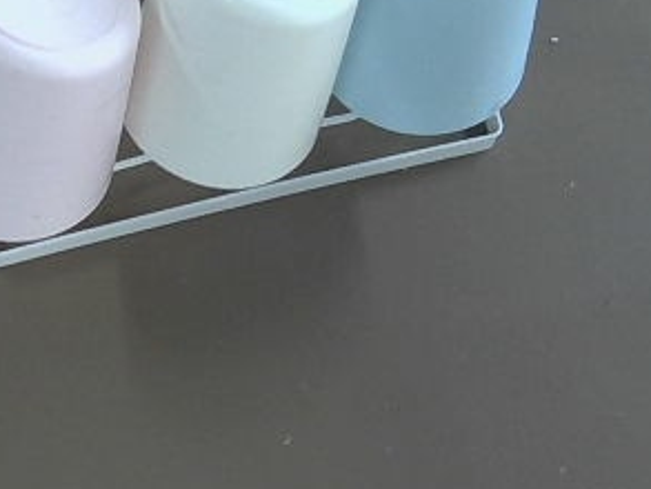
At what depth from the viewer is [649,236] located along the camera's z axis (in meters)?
0.457

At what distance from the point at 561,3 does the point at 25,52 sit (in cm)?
28.5

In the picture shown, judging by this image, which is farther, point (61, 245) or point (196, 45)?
point (61, 245)

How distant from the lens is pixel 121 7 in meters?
0.296

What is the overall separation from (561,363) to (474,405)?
41 mm

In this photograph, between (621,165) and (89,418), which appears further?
(621,165)

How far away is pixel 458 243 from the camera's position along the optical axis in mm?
447

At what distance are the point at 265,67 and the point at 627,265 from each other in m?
0.212

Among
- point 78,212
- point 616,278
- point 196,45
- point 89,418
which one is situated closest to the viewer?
point 196,45

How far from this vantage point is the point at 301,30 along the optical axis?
300 mm

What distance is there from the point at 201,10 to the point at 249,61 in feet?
0.070

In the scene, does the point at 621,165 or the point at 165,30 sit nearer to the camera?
the point at 165,30

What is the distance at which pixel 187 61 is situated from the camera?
0.311 meters

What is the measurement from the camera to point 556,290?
44.5 cm

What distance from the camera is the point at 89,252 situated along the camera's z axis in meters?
0.429

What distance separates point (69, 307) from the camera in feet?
1.382

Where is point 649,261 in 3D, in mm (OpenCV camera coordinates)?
(136, 7, 453)

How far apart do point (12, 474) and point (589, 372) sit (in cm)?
23.7

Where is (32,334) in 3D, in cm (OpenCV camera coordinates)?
(-12.0, 3.7, 41.6)

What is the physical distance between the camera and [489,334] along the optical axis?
436 millimetres

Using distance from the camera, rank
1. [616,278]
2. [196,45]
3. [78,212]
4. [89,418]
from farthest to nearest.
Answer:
[616,278] → [89,418] → [78,212] → [196,45]

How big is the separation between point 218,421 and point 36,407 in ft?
0.242

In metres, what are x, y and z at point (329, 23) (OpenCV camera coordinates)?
(0.001, -0.065, 0.305)
